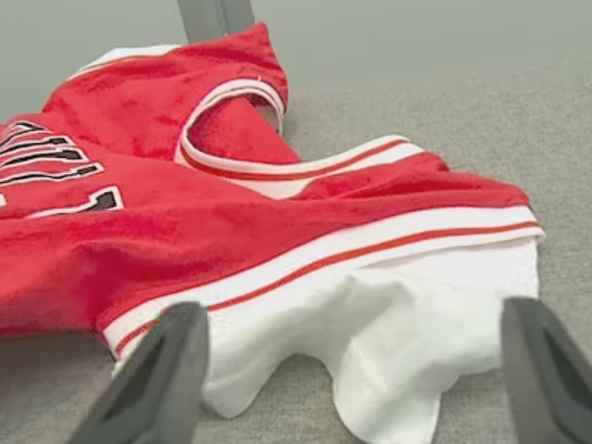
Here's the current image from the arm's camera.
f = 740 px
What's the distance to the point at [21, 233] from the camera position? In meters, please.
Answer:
It's 0.255 meters away.
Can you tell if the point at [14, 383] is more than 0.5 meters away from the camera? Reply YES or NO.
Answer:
NO
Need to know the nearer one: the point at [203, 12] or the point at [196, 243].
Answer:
The point at [196, 243].
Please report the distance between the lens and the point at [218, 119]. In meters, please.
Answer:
Around 0.339 meters.
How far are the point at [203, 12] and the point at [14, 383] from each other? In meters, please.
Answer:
About 0.575 meters, straight-line.
